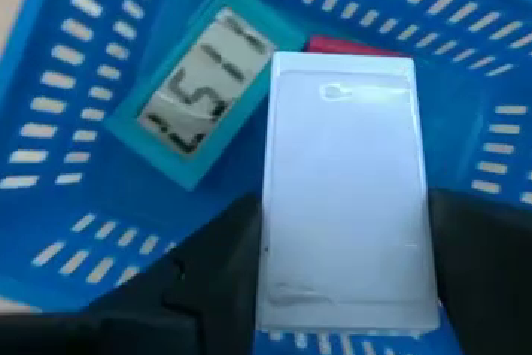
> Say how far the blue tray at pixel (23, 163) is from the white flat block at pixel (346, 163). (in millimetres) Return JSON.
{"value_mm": 84}
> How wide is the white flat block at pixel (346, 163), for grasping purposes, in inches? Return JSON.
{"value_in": 1.3}
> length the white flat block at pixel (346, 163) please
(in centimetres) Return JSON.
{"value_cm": 6.1}
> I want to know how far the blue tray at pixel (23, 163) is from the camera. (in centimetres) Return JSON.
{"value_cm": 12.4}
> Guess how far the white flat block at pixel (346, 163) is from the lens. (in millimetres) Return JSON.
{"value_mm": 104}
